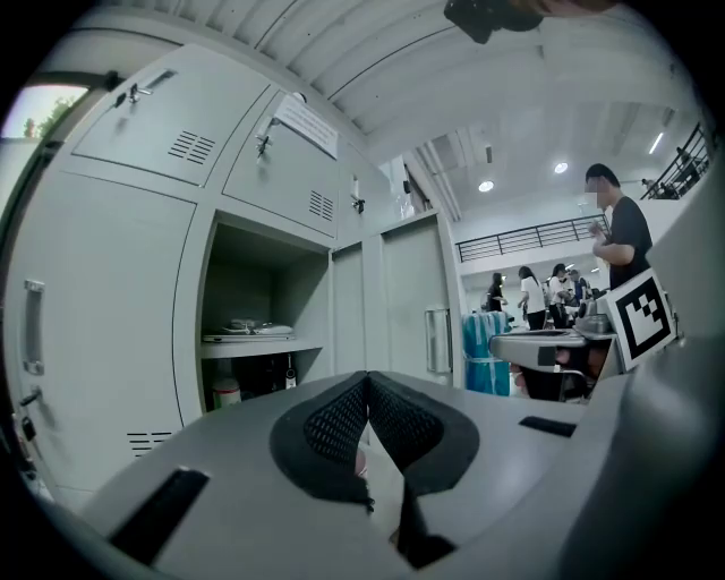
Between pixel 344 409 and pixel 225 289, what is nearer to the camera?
pixel 344 409

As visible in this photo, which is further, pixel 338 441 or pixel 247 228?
pixel 247 228

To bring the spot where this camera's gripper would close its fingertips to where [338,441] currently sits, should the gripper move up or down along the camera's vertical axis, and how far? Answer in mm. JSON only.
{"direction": "down", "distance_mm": 26}

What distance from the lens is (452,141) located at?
3.15 metres

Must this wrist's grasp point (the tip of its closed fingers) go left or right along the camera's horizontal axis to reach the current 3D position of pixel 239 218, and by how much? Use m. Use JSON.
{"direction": "left", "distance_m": 0.208}

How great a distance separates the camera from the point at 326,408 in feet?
0.23

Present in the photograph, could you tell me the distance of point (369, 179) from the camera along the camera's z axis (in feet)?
1.85

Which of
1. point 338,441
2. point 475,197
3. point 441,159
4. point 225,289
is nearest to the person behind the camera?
point 338,441

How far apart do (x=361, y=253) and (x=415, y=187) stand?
4.92 m

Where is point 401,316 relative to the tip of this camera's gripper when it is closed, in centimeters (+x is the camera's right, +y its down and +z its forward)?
(5.2, -1.1, 15.5)

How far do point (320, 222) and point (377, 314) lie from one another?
23.9 centimetres

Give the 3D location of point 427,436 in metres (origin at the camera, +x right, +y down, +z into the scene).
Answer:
(0.029, 0.067, 0.061)

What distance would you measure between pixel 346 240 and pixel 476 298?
266.64 inches

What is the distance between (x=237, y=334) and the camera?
0.32 meters

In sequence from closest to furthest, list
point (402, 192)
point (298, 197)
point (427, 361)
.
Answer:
point (427, 361) → point (298, 197) → point (402, 192)

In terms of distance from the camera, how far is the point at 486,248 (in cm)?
538.4

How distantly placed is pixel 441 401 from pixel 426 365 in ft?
0.59

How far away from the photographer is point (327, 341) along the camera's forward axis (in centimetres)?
37.1

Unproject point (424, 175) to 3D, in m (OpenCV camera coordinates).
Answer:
(1.596, -3.045, 3.884)

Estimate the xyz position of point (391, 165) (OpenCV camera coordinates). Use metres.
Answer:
(0.371, -1.671, 1.990)

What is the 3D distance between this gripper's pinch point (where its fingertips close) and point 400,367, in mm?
169

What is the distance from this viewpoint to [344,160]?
458mm

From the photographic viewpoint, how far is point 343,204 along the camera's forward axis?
0.43 m

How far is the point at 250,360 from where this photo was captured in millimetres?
403

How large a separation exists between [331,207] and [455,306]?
352 mm

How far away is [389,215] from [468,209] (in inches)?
281.45

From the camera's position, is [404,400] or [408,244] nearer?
[404,400]
